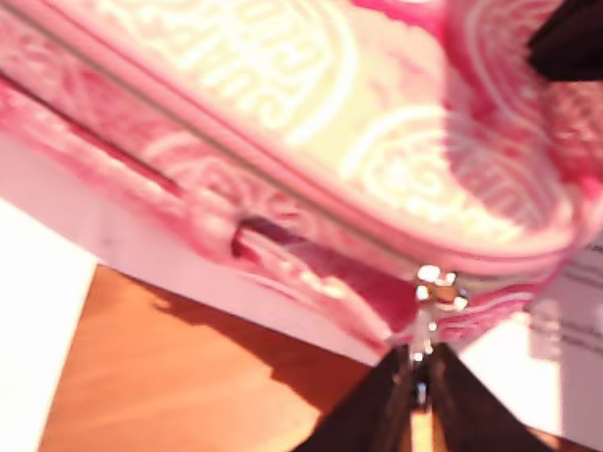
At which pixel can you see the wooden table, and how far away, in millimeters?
[192,408], 193 millimeters

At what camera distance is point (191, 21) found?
13.8cm

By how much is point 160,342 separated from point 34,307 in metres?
0.034

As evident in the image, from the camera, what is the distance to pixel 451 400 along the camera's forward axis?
105 millimetres

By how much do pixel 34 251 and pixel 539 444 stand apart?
16.0cm

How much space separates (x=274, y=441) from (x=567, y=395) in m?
0.082

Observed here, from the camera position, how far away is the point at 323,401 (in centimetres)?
19.4

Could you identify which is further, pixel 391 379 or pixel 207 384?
pixel 207 384

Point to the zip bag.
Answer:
(354, 59)

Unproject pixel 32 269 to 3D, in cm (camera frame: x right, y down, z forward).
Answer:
(-7.2, 1.2, 20.9)

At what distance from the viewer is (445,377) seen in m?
0.113

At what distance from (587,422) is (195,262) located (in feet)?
0.388

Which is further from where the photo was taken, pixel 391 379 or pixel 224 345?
pixel 224 345

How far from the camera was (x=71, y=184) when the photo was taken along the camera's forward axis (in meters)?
0.220

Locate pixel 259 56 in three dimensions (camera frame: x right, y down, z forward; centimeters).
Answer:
(-0.8, -3.2, 13.8)

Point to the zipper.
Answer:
(435,289)

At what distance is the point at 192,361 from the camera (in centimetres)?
19.8

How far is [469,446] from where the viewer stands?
0.091 meters

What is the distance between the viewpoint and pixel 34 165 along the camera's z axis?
22.3 centimetres
